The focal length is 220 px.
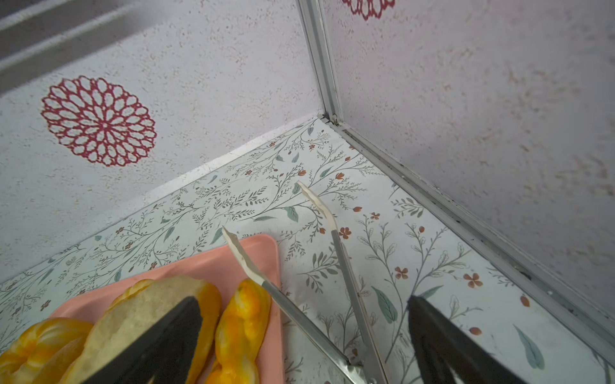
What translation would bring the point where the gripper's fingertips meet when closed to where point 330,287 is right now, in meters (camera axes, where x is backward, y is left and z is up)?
(-0.147, -0.029, -0.056)

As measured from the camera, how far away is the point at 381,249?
9.94 inches

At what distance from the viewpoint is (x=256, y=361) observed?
0.694 ft

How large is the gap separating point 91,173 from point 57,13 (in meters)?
0.271

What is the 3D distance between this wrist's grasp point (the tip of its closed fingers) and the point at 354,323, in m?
0.148

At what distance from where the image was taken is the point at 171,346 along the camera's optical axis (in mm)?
76

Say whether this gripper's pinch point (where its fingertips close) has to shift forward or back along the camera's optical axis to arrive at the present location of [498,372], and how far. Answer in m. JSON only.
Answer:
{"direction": "back", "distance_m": 0.036}

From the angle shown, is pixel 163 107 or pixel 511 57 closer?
pixel 511 57

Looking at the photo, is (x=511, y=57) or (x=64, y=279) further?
(x=64, y=279)

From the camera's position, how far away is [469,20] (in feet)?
0.659

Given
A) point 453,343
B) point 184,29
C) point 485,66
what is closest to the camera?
point 453,343

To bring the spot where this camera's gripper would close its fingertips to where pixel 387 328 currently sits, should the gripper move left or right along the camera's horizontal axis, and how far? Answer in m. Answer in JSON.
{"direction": "right", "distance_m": 0.077}

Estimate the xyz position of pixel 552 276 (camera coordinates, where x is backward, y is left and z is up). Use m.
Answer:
(-0.222, -0.255, -0.087)

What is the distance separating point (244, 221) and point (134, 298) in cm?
17.7

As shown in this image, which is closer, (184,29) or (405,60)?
(405,60)

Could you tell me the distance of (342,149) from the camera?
0.405 meters

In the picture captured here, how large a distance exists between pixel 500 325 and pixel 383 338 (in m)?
0.094

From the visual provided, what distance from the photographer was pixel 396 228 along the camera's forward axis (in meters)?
0.264

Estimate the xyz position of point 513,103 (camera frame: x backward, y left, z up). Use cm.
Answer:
(-19.6, -19.1, 7.2)

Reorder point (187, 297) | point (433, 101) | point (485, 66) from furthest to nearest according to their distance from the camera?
point (433, 101)
point (485, 66)
point (187, 297)

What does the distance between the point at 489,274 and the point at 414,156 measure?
0.201m

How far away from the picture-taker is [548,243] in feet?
0.718

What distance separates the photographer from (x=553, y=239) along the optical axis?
213 mm

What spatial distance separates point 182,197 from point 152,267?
0.156m

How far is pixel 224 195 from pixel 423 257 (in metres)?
0.352

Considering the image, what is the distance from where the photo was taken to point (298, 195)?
0.360 m

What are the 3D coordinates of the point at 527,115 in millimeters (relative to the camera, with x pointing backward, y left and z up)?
(-190, -197, 59)
